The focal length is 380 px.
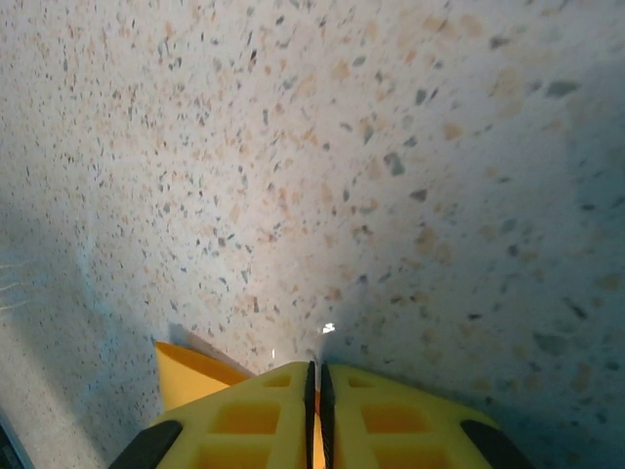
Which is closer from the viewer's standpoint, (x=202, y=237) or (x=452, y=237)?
(x=452, y=237)

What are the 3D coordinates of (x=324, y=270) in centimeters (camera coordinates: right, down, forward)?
(0.2, 0.7, 8.9)

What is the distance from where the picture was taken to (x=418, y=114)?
6.8cm

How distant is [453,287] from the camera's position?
70 millimetres

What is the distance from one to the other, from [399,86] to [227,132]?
50 millimetres

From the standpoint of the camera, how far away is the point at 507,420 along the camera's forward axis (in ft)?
0.224

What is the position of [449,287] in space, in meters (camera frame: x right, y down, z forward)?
(0.025, 0.009, 0.070)

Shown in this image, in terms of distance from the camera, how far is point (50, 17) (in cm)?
15.6

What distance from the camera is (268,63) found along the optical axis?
8.8cm

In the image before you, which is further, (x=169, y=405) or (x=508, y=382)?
(x=169, y=405)

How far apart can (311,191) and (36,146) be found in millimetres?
182

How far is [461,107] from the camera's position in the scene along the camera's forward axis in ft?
0.208

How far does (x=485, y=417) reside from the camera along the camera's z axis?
0.066 metres

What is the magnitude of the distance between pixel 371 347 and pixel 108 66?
12.9cm

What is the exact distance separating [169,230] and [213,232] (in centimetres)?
2.4

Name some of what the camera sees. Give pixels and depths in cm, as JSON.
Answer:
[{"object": "paper", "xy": [190, 376], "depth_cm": 12.5}]

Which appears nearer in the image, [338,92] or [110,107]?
[338,92]

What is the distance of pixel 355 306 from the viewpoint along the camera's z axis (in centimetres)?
8.5
